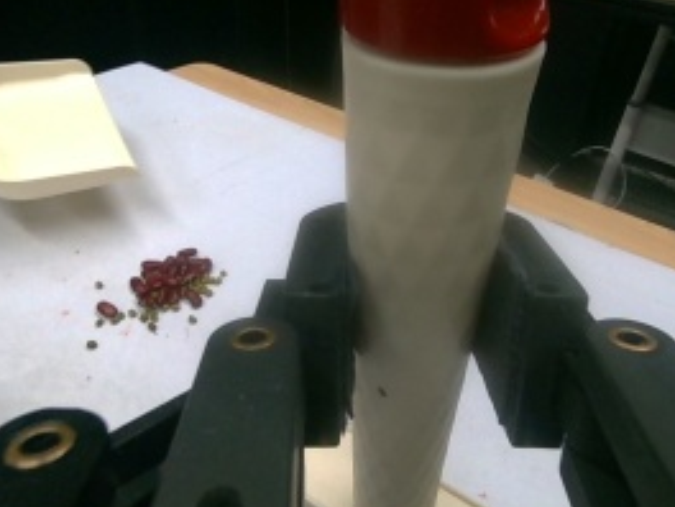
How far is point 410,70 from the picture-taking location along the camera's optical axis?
0.197ft

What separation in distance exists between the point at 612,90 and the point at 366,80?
1752 mm

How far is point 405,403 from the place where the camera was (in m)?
0.10

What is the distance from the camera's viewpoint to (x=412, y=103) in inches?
2.46

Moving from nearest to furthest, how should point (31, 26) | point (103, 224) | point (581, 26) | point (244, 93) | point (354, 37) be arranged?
point (354, 37) < point (103, 224) < point (244, 93) < point (31, 26) < point (581, 26)

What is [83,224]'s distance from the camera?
42.8 cm

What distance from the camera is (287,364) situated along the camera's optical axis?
0.07m

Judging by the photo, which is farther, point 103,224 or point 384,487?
point 103,224

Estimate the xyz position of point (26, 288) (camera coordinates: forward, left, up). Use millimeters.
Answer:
(370, 201, -22)

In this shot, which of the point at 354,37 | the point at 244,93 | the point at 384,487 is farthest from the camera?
the point at 244,93

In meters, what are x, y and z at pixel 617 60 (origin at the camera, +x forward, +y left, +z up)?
(1.508, -0.791, 0.546)

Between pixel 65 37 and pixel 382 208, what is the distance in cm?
136.5

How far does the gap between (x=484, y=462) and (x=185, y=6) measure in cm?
144.9

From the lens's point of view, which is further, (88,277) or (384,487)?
(88,277)

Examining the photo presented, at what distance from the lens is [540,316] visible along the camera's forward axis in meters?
0.07

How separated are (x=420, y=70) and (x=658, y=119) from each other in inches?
67.93

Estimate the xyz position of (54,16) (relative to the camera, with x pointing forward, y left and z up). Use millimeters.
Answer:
(1176, 593, 499)

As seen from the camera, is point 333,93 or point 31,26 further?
point 333,93

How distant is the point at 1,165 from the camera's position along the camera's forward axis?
0.41m

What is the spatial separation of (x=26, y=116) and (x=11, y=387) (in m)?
0.25

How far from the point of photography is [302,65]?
1.61 meters

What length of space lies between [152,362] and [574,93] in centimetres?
166.4

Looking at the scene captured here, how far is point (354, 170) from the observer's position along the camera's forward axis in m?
0.07
